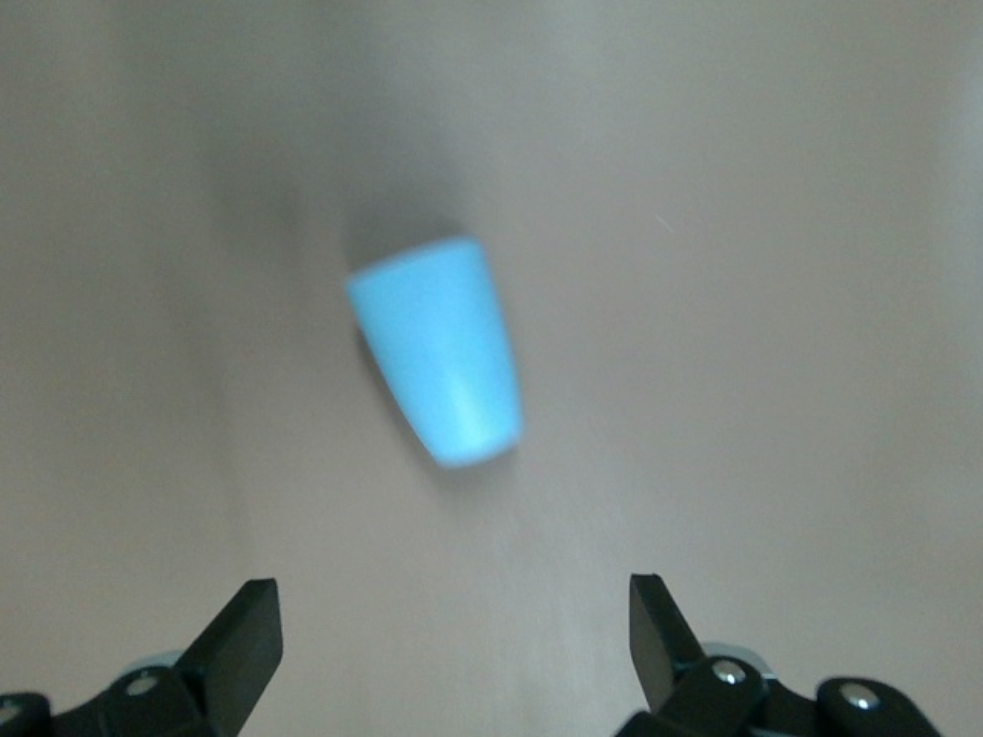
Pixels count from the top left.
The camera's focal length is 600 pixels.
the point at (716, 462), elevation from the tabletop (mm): 0
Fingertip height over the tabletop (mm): 188
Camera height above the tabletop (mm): 350
